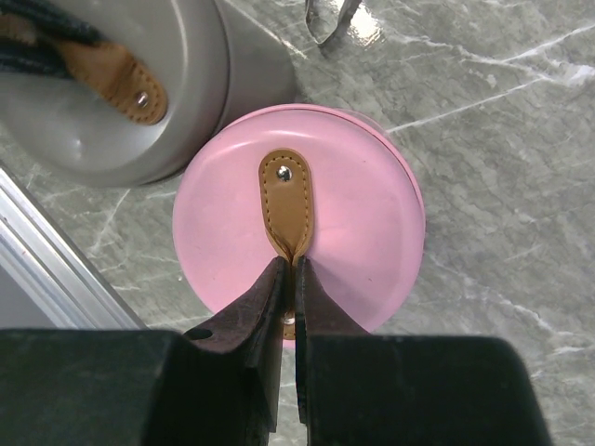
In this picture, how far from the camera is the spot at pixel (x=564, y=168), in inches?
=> The depth is 10.3 in.
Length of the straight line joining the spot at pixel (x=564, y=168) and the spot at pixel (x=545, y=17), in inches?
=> Close to 4.1 in.
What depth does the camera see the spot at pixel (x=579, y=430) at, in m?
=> Estimated at 0.322 m.
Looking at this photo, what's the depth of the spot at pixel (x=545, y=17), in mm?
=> 238 mm, roughly.
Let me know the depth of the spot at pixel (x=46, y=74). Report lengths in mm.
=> Maybe 123 mm.
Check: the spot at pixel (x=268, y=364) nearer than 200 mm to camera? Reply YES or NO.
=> YES
